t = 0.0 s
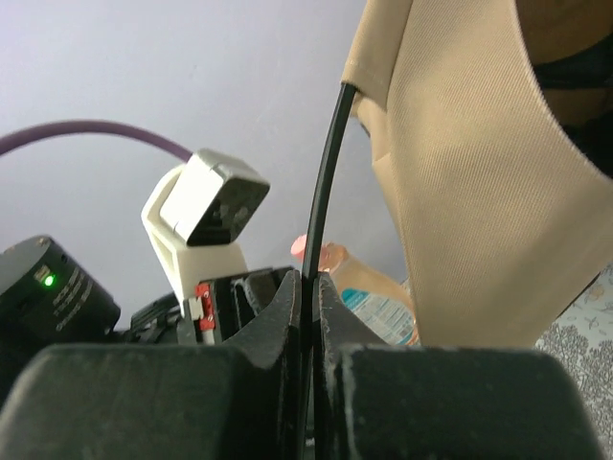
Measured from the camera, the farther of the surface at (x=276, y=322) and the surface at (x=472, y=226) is the surface at (x=472, y=226).
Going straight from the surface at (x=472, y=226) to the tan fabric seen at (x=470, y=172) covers 1.7 cm.
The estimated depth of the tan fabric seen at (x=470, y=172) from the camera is 10.8 cm.
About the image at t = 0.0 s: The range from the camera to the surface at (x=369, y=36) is 10.6 cm.
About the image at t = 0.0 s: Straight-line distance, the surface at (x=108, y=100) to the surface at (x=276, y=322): 48.4 cm.
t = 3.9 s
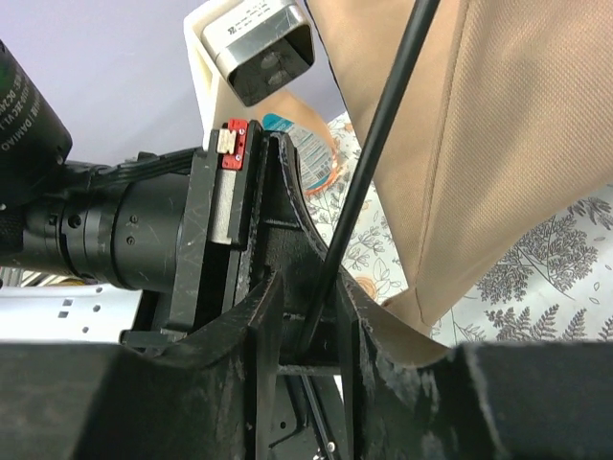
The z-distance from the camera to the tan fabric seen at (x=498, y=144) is 13.9 cm.
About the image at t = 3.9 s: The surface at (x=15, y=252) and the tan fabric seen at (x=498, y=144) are 20.4 cm apart.
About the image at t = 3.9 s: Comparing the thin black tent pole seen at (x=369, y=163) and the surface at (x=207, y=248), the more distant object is the surface at (x=207, y=248).
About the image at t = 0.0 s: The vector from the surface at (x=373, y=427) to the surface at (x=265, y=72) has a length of 50.0 cm.
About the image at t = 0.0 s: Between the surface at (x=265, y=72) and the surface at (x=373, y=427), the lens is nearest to the surface at (x=373, y=427).
